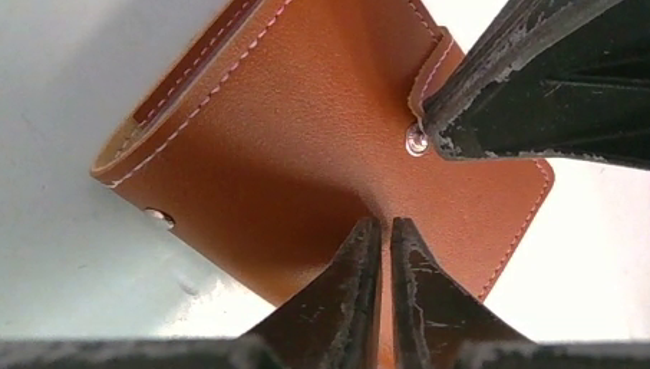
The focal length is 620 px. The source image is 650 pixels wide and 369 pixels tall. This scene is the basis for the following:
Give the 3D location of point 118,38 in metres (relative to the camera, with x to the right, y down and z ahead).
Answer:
(-0.043, -0.031, 0.134)

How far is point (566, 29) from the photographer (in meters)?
0.096

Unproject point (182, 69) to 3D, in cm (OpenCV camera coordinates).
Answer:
(-3.1, -2.6, 14.0)

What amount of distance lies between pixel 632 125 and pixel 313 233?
73 mm

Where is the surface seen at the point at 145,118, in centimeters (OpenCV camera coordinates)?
(-3.8, -1.4, 13.7)

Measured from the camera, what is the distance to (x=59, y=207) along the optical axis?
0.133 m

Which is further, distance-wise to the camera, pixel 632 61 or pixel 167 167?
pixel 167 167

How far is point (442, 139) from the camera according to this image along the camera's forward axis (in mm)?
135

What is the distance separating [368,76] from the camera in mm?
140

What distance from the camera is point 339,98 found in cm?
13.7

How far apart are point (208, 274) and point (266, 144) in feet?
0.133

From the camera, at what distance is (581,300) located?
25.2 cm

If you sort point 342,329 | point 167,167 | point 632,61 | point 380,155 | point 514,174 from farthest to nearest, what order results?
point 514,174 → point 380,155 → point 167,167 → point 632,61 → point 342,329

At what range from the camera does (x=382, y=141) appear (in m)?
0.146

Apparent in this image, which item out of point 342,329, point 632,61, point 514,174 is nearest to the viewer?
point 342,329

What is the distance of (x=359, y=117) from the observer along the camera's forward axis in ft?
0.462

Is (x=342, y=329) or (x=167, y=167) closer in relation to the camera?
(x=342, y=329)

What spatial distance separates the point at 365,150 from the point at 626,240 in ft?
0.587

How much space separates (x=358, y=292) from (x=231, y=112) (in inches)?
1.90

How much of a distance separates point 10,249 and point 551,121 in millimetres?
111

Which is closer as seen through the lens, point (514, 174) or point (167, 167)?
point (167, 167)

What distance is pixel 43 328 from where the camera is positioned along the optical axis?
5.30 inches
